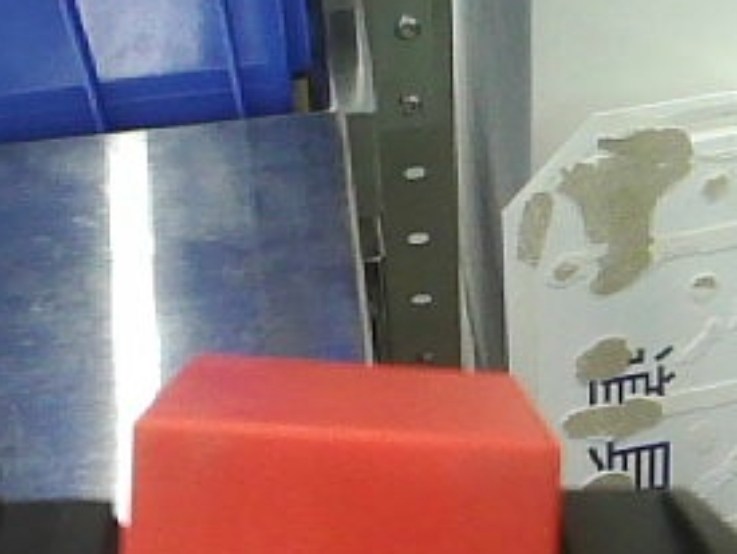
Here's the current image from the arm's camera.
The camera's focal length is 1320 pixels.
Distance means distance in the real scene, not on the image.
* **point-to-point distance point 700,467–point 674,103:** 342 millimeters
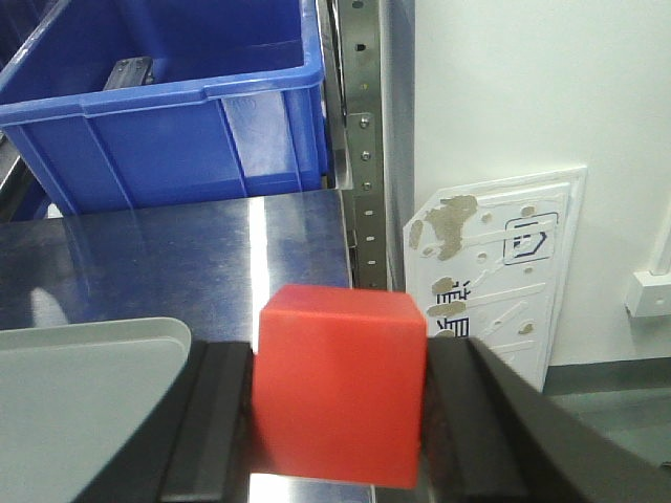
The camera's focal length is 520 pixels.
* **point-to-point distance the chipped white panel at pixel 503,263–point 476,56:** 402 millimeters
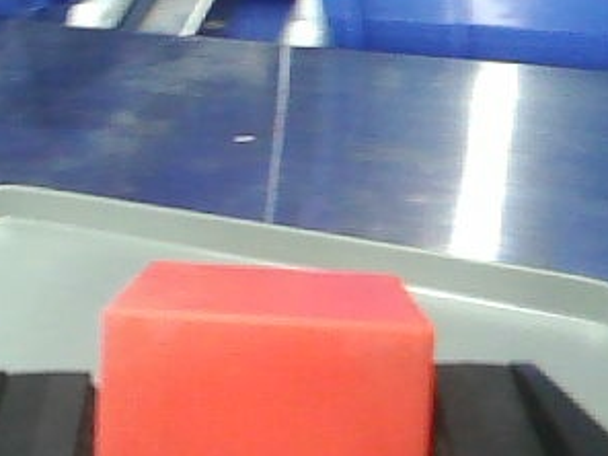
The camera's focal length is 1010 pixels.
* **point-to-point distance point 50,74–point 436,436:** 562 millimeters
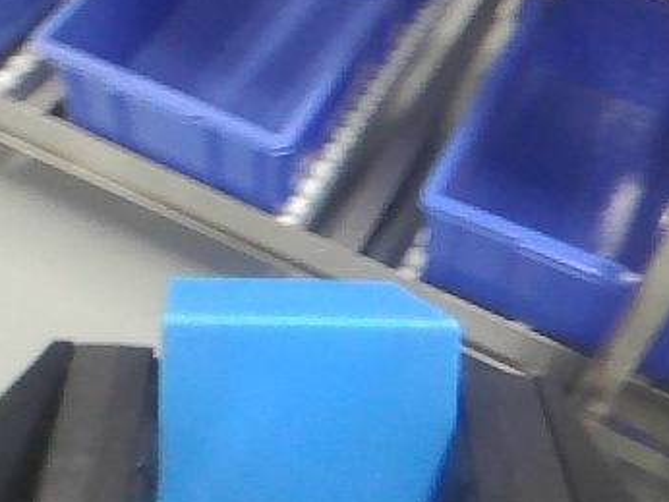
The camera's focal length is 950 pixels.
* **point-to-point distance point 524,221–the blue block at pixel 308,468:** 1105 millimeters
